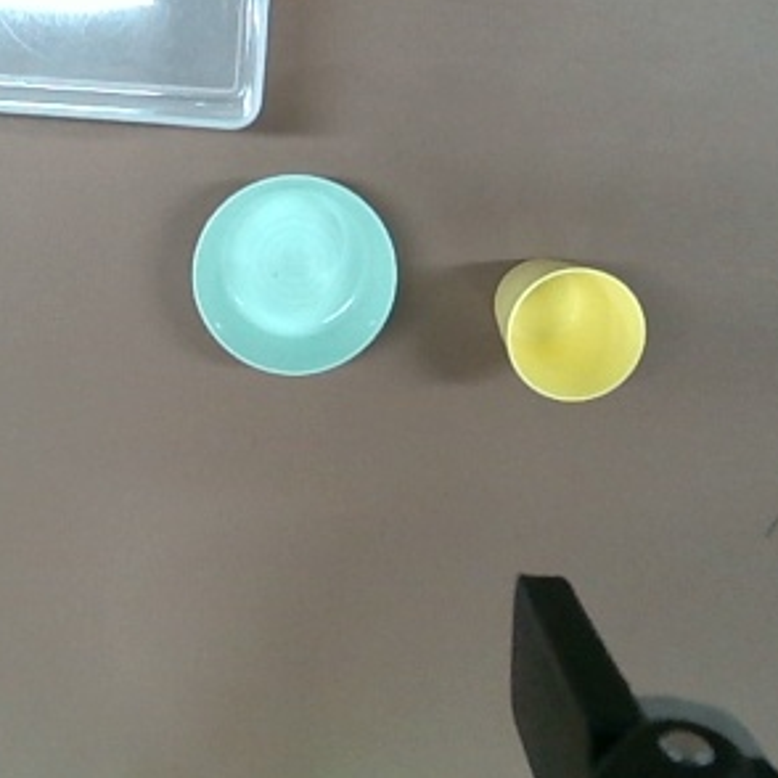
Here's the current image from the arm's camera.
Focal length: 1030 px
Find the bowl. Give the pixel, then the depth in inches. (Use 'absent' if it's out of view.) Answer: column 295, row 276, 25.2 inches
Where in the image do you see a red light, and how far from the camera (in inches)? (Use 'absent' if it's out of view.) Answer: absent
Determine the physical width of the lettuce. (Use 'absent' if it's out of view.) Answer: absent
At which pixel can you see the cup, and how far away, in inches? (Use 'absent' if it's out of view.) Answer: column 575, row 332, 23.6 inches
